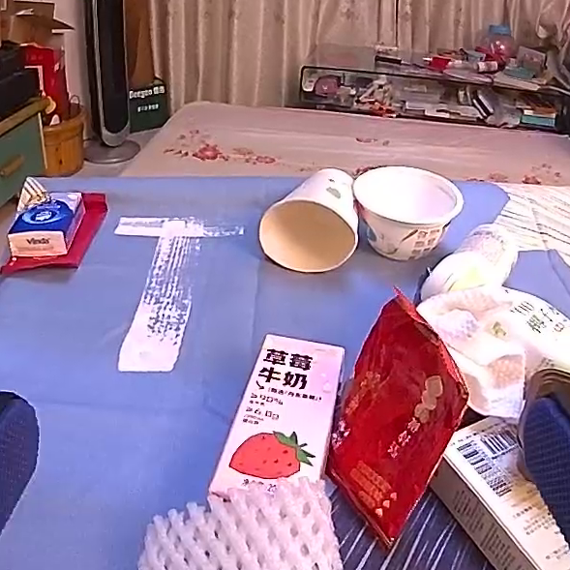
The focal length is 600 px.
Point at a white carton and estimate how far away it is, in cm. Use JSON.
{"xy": [279, 436], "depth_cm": 28.8}
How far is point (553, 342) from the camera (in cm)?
32.1
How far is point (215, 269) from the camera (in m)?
0.491
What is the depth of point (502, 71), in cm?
255.8
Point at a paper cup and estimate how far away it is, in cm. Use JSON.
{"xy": [306, 231], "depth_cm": 48.4}
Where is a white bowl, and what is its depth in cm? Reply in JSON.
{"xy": [408, 209], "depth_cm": 51.7}
